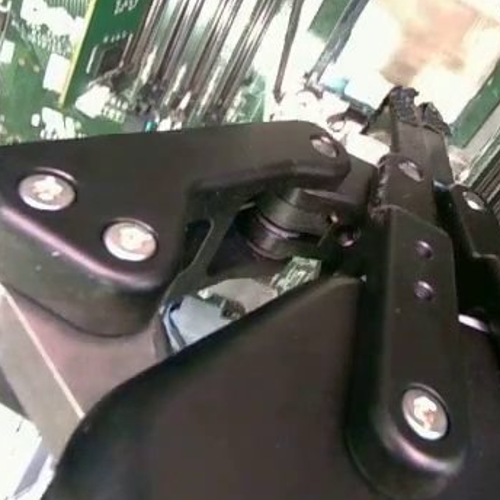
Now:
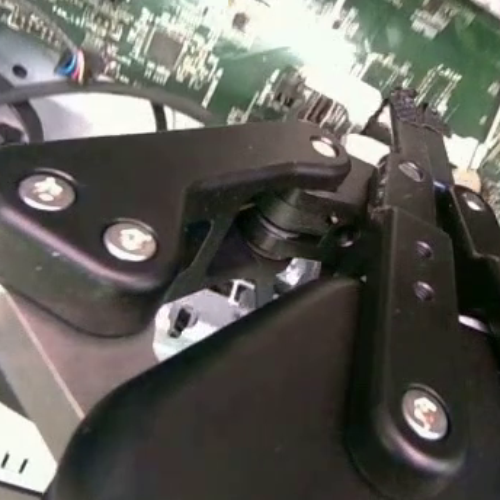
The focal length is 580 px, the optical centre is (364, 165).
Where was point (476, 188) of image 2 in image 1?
hidden
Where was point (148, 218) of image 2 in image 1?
on the gripper
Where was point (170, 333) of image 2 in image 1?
out of view
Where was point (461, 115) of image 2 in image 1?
hidden
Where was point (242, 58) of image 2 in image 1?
hidden
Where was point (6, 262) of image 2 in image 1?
on the gripper
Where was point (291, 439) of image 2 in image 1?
on the gripper
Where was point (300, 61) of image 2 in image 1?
hidden
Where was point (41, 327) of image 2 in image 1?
on the gripper
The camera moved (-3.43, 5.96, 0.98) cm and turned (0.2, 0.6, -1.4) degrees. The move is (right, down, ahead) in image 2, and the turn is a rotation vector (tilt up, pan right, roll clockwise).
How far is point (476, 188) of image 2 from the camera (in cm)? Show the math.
Same point in image 1: hidden, so can't triangulate
Depth ≈ 22.9 cm
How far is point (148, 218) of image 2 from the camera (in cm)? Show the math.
Same point in image 1: it moves with the camera, so can't triangulate
Depth ≈ 7.4 cm
